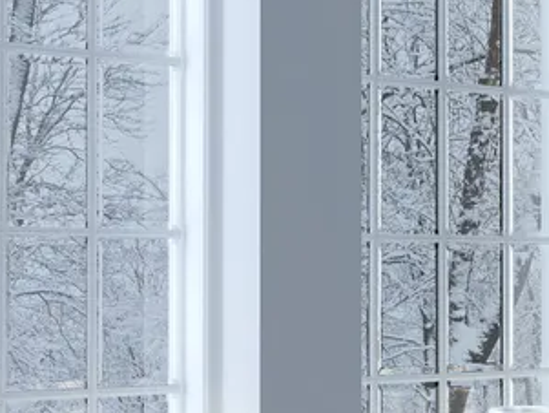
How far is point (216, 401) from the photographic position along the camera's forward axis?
7.54 ft

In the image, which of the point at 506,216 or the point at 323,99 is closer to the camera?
the point at 323,99

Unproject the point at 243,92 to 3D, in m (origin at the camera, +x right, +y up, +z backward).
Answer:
(-0.06, 0.21, -2.26)

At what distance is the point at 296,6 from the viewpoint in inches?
88.8

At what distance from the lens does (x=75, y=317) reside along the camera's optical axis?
2.28 m

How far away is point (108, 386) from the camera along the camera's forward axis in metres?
2.29

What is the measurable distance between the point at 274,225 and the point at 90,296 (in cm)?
38

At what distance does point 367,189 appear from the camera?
257 centimetres

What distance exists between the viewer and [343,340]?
2264mm

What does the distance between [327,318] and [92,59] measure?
0.66 metres

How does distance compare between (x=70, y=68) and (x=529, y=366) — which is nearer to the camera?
(x=70, y=68)

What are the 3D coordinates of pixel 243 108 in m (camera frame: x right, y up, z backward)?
(-0.06, 0.18, -2.26)

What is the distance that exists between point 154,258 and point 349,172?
0.42 metres

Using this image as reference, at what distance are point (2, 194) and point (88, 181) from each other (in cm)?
17

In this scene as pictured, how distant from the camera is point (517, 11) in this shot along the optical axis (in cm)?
280

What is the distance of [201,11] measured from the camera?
2.36 metres

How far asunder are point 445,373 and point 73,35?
42.1 inches

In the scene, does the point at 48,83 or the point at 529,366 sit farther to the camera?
the point at 529,366

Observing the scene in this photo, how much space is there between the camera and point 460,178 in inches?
106

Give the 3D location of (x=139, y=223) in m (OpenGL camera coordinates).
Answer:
(-0.26, -0.03, -2.35)

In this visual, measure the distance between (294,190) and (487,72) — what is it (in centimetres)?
73
